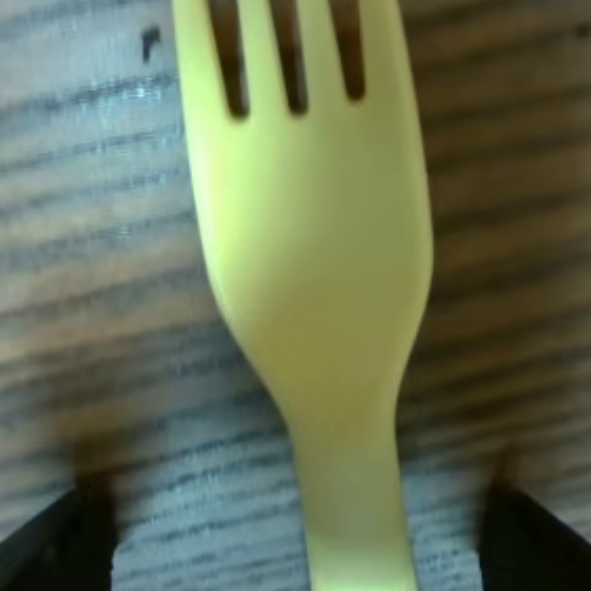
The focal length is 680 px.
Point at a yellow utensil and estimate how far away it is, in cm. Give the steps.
Pixel: (308, 177)
Edges: (214, 291), (429, 264)
Size in the image = sqrt((429 - 214)**2 + (291 - 264)**2) = 217 px
True size ~ 2.4 cm
Distance = focal length * true size / size in the image = 680 * 2.4 / 217 = 7.5 cm
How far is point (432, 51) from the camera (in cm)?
7.3
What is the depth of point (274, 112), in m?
0.072
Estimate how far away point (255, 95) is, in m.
0.071
